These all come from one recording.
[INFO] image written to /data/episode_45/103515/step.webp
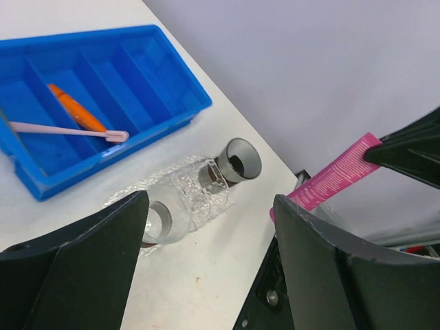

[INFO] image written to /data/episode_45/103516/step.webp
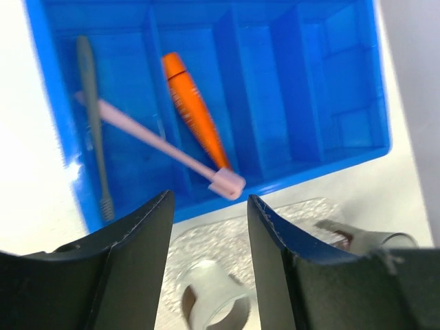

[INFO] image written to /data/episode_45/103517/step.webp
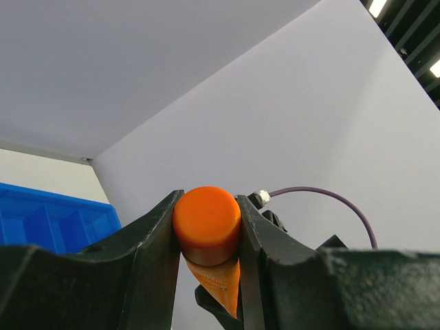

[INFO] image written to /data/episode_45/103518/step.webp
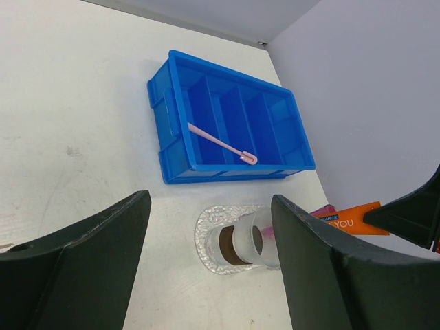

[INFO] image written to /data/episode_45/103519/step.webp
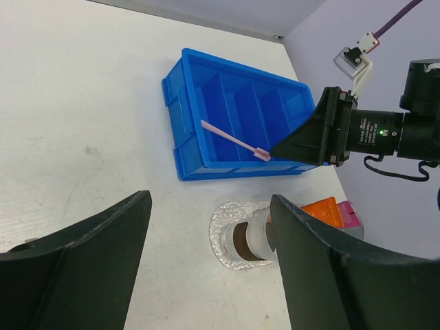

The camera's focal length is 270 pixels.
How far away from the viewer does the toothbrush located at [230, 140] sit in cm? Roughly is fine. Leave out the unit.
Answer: 46
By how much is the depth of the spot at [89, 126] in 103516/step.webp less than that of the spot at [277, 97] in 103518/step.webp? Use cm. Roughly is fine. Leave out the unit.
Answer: 39
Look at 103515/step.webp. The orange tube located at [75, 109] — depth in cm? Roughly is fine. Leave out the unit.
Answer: 42
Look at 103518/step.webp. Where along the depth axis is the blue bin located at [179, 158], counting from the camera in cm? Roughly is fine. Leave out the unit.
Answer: 40
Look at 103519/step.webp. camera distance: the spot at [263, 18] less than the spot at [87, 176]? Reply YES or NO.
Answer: NO
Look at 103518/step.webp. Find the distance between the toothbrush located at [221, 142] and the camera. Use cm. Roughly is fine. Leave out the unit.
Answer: 45
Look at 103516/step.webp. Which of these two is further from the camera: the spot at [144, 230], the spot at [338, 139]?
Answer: spot at [338, 139]
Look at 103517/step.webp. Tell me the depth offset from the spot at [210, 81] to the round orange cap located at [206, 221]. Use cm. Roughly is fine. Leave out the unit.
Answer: -72
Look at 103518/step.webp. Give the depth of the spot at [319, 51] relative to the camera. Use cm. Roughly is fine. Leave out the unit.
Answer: 76
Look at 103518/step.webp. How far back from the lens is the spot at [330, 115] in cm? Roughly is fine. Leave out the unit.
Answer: 76
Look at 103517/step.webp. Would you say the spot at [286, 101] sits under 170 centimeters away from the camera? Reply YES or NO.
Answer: YES
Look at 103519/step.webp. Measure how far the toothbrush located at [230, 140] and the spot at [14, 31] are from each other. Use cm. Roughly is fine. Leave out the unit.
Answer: 34
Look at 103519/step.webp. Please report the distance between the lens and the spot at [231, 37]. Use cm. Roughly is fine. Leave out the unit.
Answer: 65
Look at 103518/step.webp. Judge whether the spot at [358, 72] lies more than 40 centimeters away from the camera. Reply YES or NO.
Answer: YES
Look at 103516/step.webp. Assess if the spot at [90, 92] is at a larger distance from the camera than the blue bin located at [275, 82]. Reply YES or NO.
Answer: NO
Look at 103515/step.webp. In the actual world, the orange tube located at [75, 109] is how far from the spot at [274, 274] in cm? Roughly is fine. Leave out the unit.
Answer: 49
